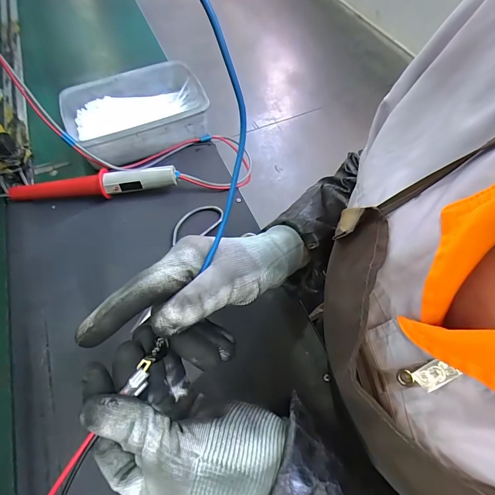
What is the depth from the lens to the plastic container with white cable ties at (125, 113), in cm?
55.8
